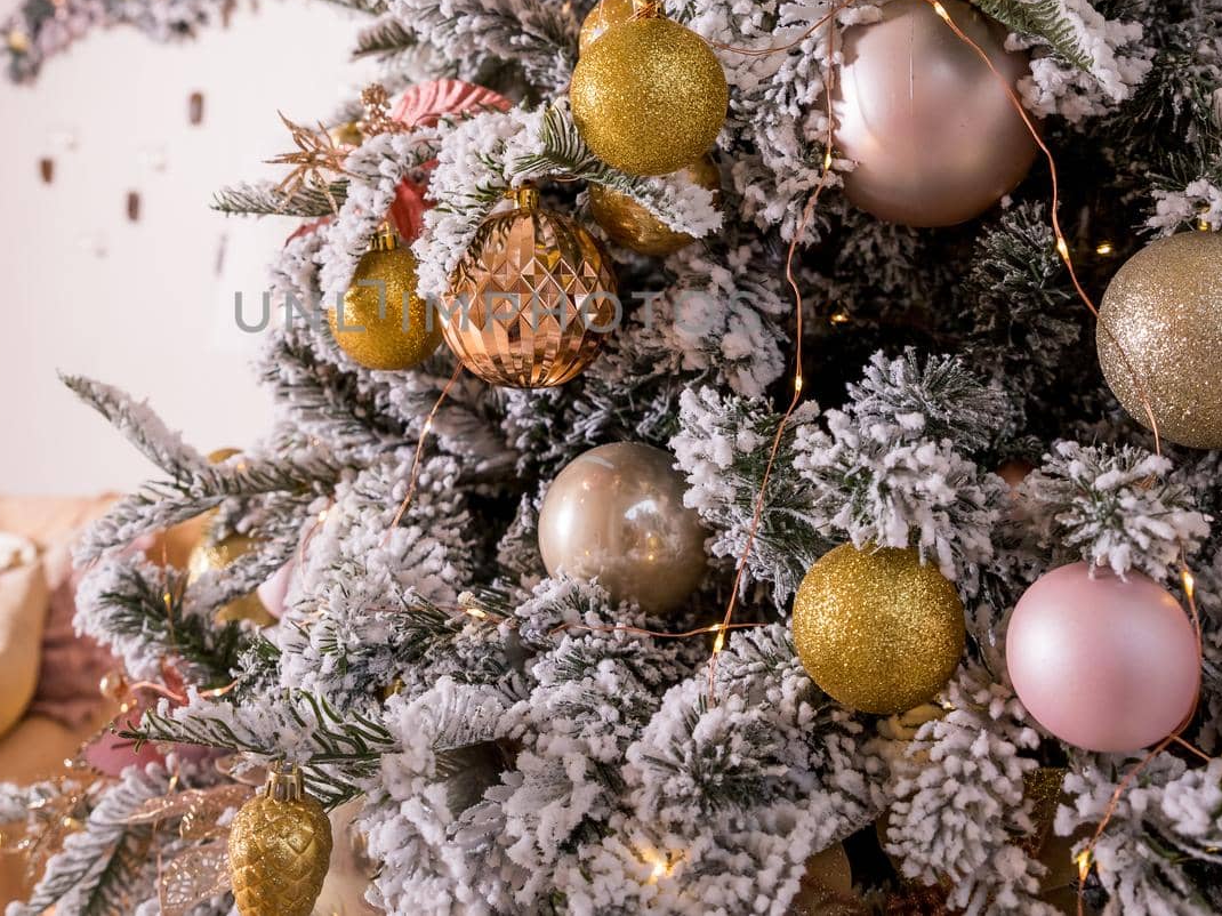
What's the silver glass ornament ball seen at x=624, y=525's width? [inches]

About 3.4 inches

Could you estimate how far the pink matte ornament ball seen at x=1102, y=659 is from the camera? [inches]

About 21.4 inches

the rose gold faceted ornament seen at x=530, y=297, width
[inches]

About 3.1 inches

will need to grip the pink matte ornament ball seen at x=1102, y=659, how wide is it
[inches]

About 3.0 inches

